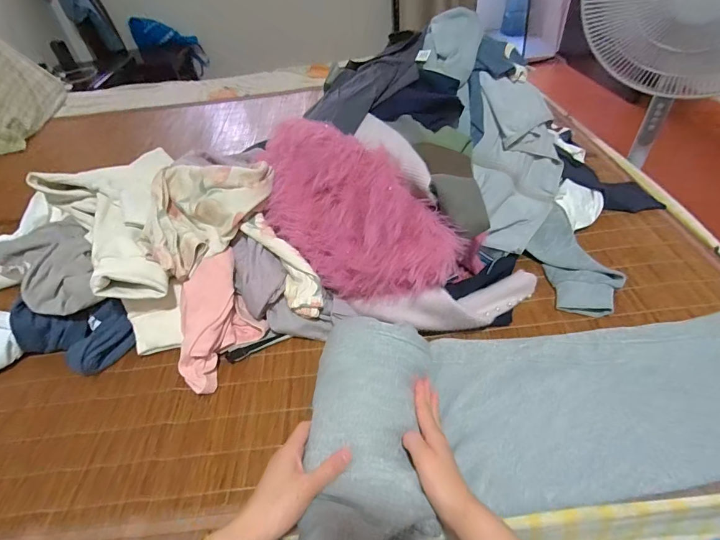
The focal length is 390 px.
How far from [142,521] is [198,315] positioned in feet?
0.889

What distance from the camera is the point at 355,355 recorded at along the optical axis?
1.573 feet

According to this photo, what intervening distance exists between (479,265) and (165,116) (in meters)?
1.299

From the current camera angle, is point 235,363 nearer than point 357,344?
No

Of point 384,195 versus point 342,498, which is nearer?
point 342,498

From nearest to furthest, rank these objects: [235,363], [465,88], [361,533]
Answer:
[361,533], [235,363], [465,88]

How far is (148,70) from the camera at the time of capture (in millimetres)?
2107

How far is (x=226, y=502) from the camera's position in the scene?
0.475 meters

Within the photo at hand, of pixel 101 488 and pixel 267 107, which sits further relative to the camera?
pixel 267 107

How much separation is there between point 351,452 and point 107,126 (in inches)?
59.66

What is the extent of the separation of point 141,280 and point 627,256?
0.817m

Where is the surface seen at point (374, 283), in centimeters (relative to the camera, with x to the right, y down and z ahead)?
(2.2, 2.1, 57.4)

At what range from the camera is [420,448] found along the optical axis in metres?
0.418

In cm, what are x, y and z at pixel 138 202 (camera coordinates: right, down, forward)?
(-38.5, -11.7, 67.6)

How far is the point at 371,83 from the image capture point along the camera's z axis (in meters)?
0.692

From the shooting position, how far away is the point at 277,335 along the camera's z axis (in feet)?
2.111

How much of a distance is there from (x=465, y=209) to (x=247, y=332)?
0.402 metres

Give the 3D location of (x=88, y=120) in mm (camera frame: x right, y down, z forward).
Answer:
(-994, -548, 1425)

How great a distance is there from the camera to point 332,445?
41.4 cm

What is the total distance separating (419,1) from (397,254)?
219.4 centimetres

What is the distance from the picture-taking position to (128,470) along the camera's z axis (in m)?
0.512

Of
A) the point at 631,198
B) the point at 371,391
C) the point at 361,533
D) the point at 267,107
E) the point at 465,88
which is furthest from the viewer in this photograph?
the point at 267,107

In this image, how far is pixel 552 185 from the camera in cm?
73.3
